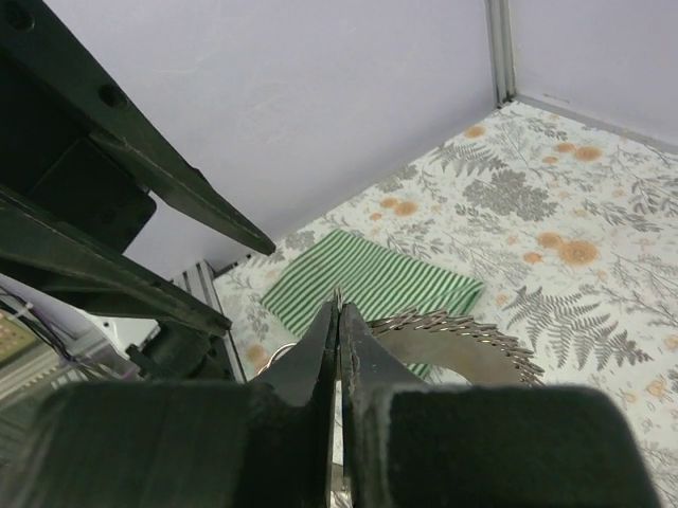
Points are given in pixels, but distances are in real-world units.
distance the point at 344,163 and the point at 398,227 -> Around 0.218m.
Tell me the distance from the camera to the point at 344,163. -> Approximately 0.838m.
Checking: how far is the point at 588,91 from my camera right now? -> Looks like 0.724m.
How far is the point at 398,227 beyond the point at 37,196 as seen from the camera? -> Estimated 0.535m.
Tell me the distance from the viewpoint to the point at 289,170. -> 0.797m from the camera.
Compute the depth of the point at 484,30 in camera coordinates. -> 0.806m from the camera.
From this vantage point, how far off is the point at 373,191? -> 0.790m from the camera.
